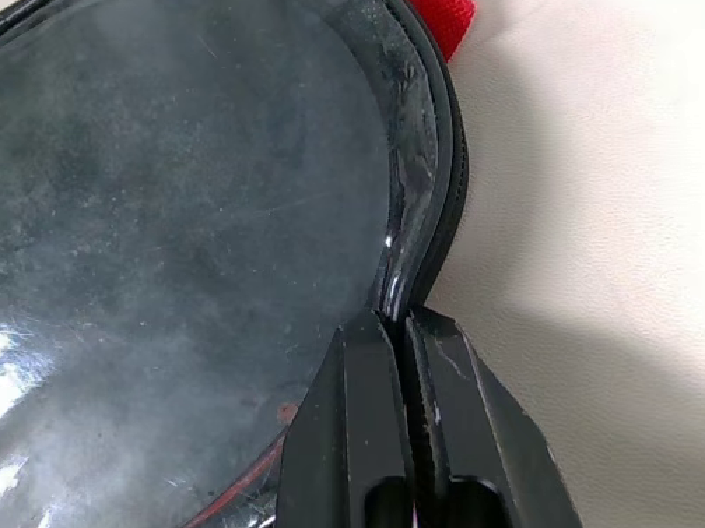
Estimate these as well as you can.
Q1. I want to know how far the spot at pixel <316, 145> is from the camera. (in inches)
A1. 4.7 inches

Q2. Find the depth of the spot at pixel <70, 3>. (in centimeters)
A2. 16.9 centimeters

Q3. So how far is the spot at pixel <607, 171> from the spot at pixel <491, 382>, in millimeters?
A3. 64 millimeters

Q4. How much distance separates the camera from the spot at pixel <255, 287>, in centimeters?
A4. 11.2 centimeters

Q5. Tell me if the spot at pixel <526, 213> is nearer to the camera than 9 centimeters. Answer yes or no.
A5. No

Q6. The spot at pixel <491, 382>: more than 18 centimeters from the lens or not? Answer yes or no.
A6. No

